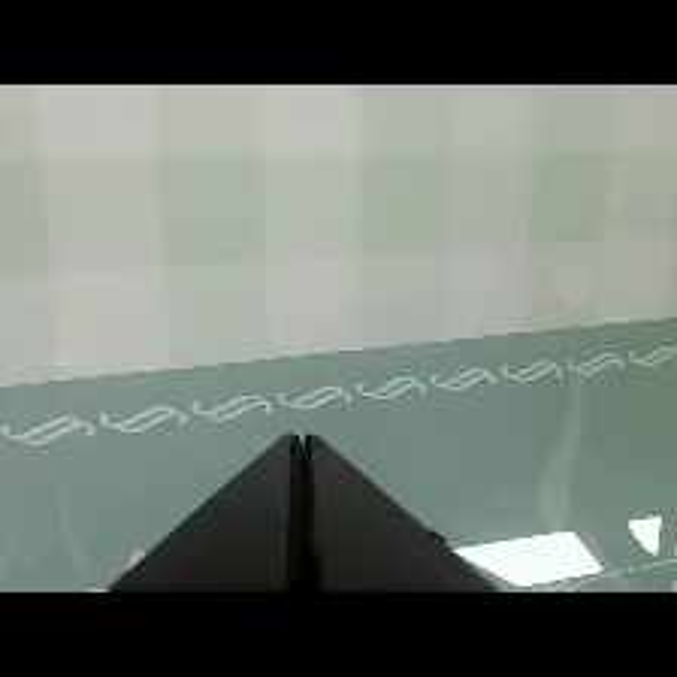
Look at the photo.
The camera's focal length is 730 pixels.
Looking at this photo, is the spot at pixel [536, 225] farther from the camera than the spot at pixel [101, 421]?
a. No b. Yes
b.
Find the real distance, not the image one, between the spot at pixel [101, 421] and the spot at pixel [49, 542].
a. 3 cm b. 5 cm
b.
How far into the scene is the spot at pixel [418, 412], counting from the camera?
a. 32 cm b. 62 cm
a.
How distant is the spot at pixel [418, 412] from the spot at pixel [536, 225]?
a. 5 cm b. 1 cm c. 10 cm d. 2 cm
c.
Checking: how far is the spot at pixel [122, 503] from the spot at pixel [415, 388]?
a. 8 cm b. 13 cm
b.
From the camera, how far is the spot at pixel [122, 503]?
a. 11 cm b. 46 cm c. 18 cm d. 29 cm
d.
